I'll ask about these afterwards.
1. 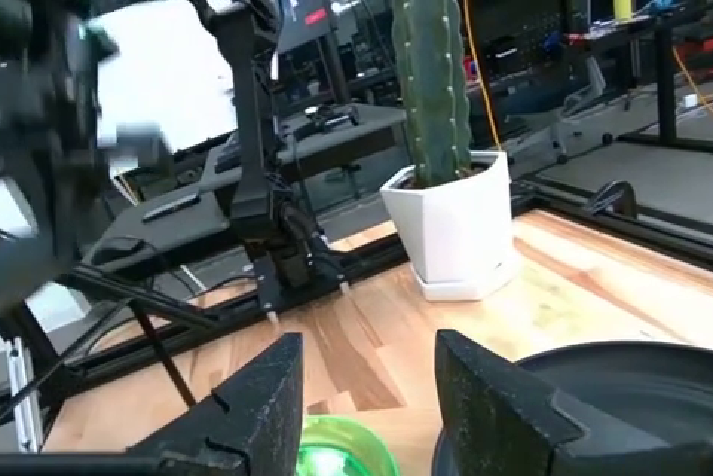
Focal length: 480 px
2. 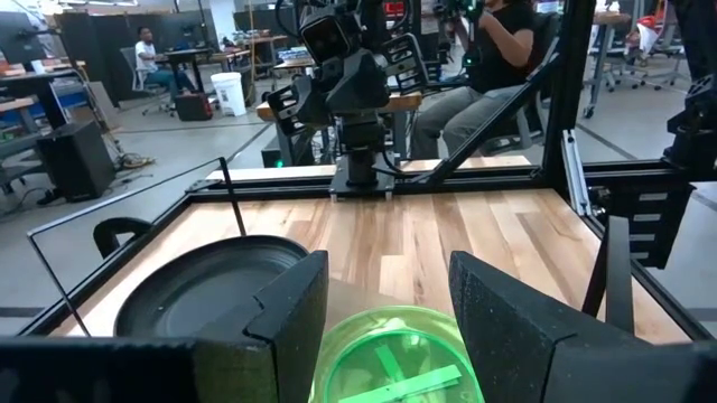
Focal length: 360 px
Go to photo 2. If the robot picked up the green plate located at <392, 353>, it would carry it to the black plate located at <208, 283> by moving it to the left in the frame.
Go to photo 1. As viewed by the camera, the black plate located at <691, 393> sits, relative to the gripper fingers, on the right.
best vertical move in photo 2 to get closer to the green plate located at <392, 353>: down
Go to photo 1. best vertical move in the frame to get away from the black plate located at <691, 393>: up
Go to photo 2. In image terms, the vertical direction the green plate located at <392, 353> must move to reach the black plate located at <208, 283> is up.
